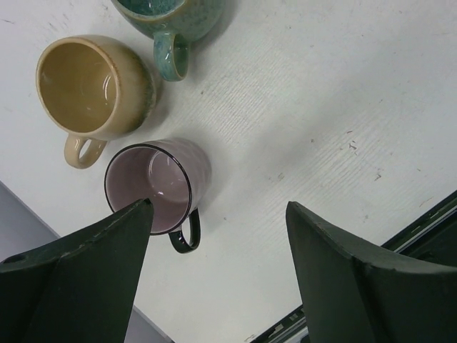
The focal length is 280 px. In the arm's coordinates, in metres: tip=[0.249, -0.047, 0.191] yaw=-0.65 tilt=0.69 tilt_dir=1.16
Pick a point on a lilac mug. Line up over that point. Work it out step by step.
Lilac mug: at (161, 182)
Spot straight below the gripper: (255, 156)
Error right in the image ≈ -0.114 m
Error up in the image ≈ -0.035 m
Image right, in the arm's axes = (cos(yaw), sin(yaw)) = (cos(-0.65), sin(-0.65)) = (0.796, -0.605)
Image up, in the arm's axes = (-sin(yaw), cos(yaw)) = (0.605, 0.796)
Move = error right * image right + error up * image up = -0.114 * (0.796, -0.605) + (-0.035) * (0.605, 0.796) = (-0.112, 0.041) m
Target = tip + move = (0.249, -0.047) + (-0.112, 0.041) = (0.137, -0.006) m
Length of the move = sqrt((-0.112)^2 + 0.041^2) = 0.119 m
Lined up to begin with (within 0.02 m)? 0.119 >= 0.02, so no
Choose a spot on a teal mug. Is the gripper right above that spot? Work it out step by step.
Teal mug: at (176, 21)
Spot straight below the gripper: (255, 156)
Error right in the image ≈ -0.060 m
Error up in the image ≈ 0.123 m
Image right, in the arm's axes = (cos(yaw), sin(yaw)) = (cos(-0.65), sin(-0.65)) = (0.796, -0.605)
Image up, in the arm's axes = (-sin(yaw), cos(yaw)) = (0.605, 0.796)
Move = error right * image right + error up * image up = -0.060 * (0.796, -0.605) + 0.123 * (0.605, 0.796) = (0.027, 0.134) m
Target = tip + move = (0.249, -0.047) + (0.027, 0.134) = (0.276, 0.087) m
Length of the move = sqrt(0.027^2 + 0.134^2) = 0.137 m
Lined up (within 0.02 m)? 0.137 >= 0.02, so no
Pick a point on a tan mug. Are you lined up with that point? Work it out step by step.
Tan mug: at (90, 89)
Spot straight below the gripper: (255, 156)
Error right in the image ≈ -0.174 m
Error up in the image ≈ 0.074 m
Image right, in the arm's axes = (cos(yaw), sin(yaw)) = (cos(-0.65), sin(-0.65)) = (0.796, -0.605)
Image up, in the arm's axes = (-sin(yaw), cos(yaw)) = (0.605, 0.796)
Move = error right * image right + error up * image up = -0.174 * (0.796, -0.605) + 0.074 * (0.605, 0.796) = (-0.094, 0.164) m
Target = tip + move = (0.249, -0.047) + (-0.094, 0.164) = (0.155, 0.117) m
Length of the move = sqrt((-0.094)^2 + 0.164^2) = 0.189 m
Lined up (within 0.02 m)? 0.189 >= 0.02, so no
